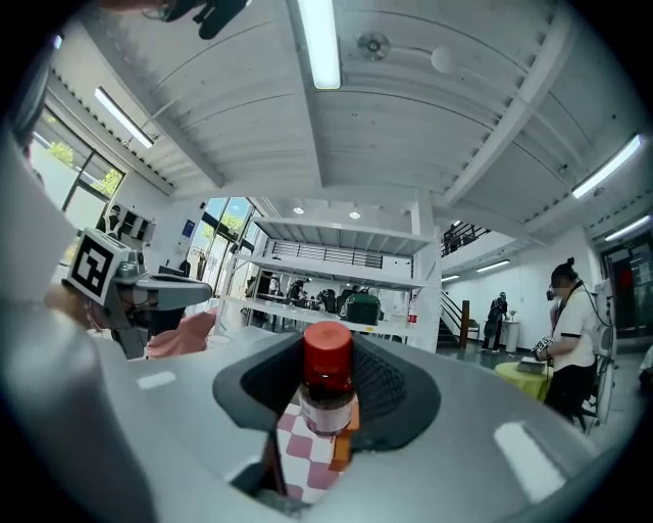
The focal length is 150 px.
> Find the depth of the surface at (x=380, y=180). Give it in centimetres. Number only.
201.6
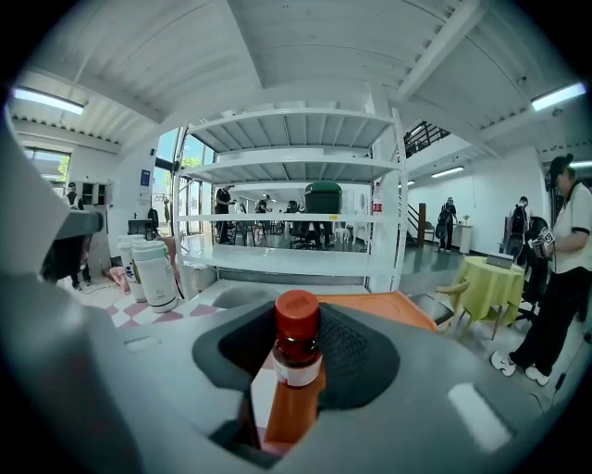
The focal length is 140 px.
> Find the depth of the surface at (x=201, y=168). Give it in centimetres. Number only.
96.5
